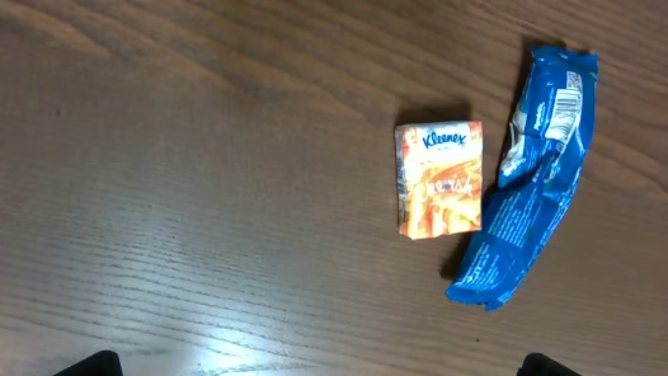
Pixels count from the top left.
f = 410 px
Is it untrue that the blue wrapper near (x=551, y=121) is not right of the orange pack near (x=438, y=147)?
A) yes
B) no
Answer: A
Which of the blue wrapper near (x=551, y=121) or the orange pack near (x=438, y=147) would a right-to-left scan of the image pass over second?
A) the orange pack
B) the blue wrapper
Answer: A
